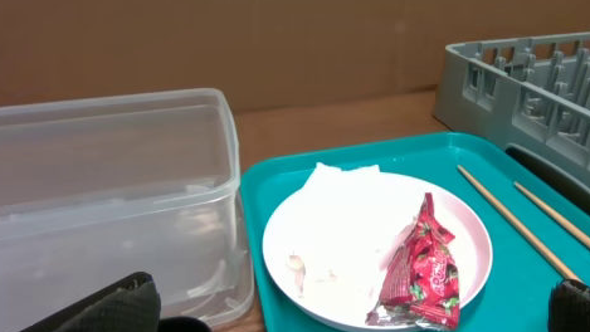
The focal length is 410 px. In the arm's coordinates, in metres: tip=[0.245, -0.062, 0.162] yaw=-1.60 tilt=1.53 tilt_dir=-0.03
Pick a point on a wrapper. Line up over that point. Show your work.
Wrapper: pixel (420, 269)
Going straight down, the gripper lands: below the picture
Offset right in the picture ≈ 0.047 m
Offset up in the picture ≈ 0.136 m
Picture right, in the arm's axes = (cos(yaw), sin(yaw)) = (cos(-1.60), sin(-1.60)) = (-0.029, -1.000)
Picture up, in the arm's axes = (-sin(yaw), cos(yaw)) = (1.000, -0.029)
Move = offset right × picture right + offset up × picture up = 0.047 × (-0.029, -1.000) + 0.136 × (1.000, -0.029) = (0.135, -0.051) m
New position = tip + move = (0.245, -0.062) + (0.135, -0.051) = (0.380, -0.113) m
Distance to move = √(0.135² + (-0.051)²) = 0.144 m
Lined up to begin with (within 0.02 m)? 0.144 ≥ 0.02, so no
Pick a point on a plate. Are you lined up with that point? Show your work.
Plate: pixel (328, 263)
Going straight down, the gripper lands: below the picture
Offset right in the picture ≈ -0.018 m
Offset up in the picture ≈ 0.181 m
Picture right, in the arm's axes = (cos(yaw), sin(yaw)) = (cos(-1.60), sin(-1.60)) = (-0.029, -1.000)
Picture up, in the arm's axes = (-sin(yaw), cos(yaw)) = (1.000, -0.029)
Move = offset right × picture right + offset up × picture up = -0.018 × (-0.029, -1.000) + 0.181 × (1.000, -0.029) = (0.182, 0.013) m
New position = tip + move = (0.245, -0.062) + (0.182, 0.013) = (0.427, -0.049) m
Distance to move = √(0.182² + 0.013²) = 0.182 m
Lined up (within 0.02 m)? 0.182 ≥ 0.02, so no
